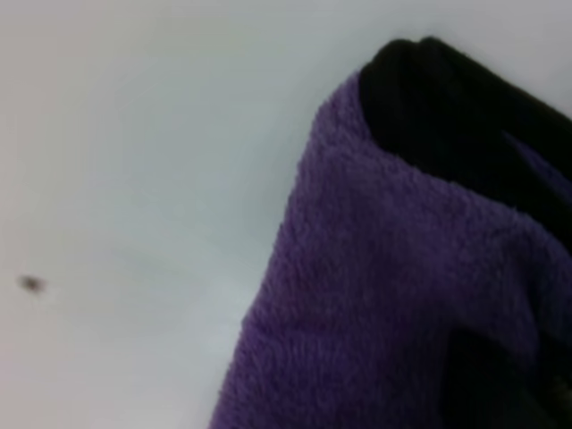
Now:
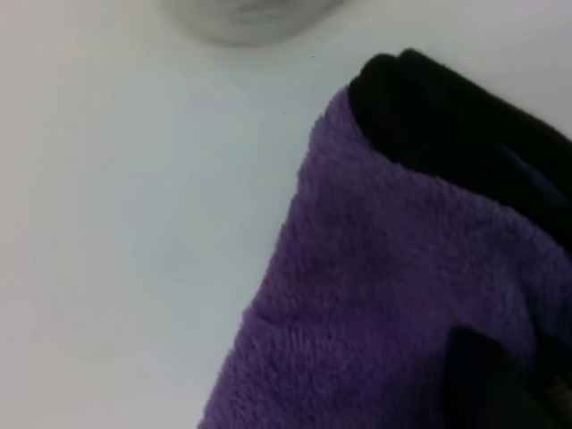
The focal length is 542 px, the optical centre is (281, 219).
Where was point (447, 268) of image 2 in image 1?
moved
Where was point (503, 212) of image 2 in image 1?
moved
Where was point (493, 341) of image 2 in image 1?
on the gripper
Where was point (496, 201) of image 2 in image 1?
moved
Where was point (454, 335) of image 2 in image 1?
on the gripper
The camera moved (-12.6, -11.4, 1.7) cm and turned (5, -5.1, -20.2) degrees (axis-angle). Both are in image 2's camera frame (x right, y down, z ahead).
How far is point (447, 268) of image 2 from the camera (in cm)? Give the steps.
Match in image 1: it moved, so can't triangulate
Depth by eye ≈ 11.9 cm
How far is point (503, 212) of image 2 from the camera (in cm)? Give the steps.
Match in image 1: it moved, so can't triangulate
Depth by eye ≈ 11.9 cm
